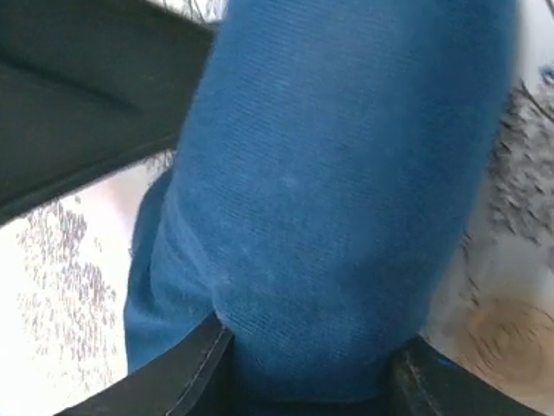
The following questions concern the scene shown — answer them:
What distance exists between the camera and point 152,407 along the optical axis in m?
0.079

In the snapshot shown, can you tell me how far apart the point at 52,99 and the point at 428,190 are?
0.075m

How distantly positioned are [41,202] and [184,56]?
0.141ft

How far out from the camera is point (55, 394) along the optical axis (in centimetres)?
24.7

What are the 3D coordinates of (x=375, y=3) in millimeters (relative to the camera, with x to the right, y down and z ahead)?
(16, -33, 93)

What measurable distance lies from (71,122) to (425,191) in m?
0.073

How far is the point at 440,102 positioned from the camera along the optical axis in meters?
0.094

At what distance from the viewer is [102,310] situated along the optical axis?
8.46 inches

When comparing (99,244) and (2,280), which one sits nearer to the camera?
(99,244)

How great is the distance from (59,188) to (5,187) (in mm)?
10

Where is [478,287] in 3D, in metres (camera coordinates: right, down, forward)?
(0.047, 0.019, 0.131)

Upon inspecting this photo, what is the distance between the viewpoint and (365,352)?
0.098 m

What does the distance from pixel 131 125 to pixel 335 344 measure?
0.210 feet

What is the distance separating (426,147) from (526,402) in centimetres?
7.5

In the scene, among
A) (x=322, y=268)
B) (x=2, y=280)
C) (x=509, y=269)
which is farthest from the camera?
(x=2, y=280)

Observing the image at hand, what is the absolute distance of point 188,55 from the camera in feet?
0.412

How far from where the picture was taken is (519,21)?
0.114 meters

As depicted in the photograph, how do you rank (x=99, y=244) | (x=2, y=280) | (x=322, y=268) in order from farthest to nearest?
(x=2, y=280) → (x=99, y=244) → (x=322, y=268)

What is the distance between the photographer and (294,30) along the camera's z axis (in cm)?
9.6

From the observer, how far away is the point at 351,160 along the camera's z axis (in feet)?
0.311

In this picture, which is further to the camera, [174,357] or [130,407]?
[174,357]

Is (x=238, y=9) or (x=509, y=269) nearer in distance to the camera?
(x=238, y=9)

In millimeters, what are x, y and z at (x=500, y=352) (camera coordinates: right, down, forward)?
(53, 34, 131)
